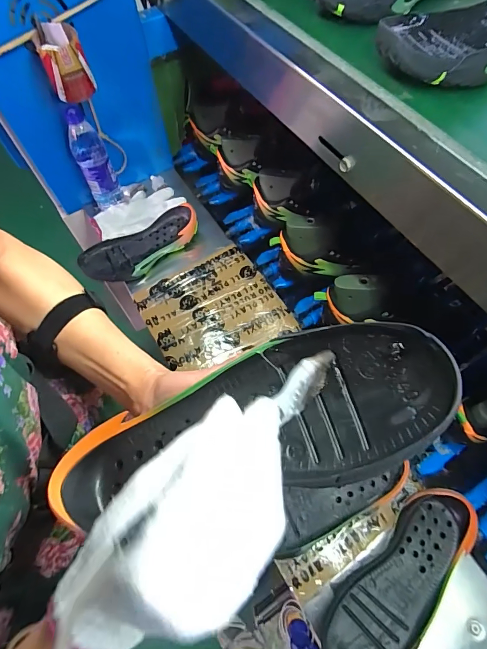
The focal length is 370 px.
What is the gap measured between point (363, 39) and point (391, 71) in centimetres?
8.8

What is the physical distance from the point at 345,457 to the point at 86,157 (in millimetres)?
747

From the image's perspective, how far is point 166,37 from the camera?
65.0 cm

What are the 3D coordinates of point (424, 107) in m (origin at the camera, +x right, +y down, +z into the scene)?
(0.187, -0.225, 0.377)

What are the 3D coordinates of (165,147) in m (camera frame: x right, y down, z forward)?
(-0.180, -0.409, 0.834)

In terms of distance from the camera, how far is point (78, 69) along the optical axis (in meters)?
0.561

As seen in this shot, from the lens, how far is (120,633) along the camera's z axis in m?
0.210

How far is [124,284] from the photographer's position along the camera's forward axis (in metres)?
0.732

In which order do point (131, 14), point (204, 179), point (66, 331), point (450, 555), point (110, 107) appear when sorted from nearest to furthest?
1. point (66, 331)
2. point (450, 555)
3. point (131, 14)
4. point (110, 107)
5. point (204, 179)

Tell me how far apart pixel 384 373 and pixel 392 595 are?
0.424m

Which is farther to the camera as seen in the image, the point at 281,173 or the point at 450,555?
the point at 281,173

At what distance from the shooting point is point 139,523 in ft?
0.603

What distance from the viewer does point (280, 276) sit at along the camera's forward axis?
0.771 m

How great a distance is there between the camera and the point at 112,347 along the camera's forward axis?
336 millimetres

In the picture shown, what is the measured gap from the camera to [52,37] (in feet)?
1.769

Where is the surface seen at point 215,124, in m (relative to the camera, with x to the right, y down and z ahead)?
(-0.066, -0.474, 0.855)

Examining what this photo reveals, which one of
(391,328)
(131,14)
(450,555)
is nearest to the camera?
(391,328)

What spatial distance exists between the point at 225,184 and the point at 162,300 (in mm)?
344

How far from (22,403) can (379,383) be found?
23.7 centimetres

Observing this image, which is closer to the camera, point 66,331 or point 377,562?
point 66,331

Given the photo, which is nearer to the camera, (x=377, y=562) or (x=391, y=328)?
(x=391, y=328)

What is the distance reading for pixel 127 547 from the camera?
17.7cm

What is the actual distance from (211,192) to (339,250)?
378 millimetres
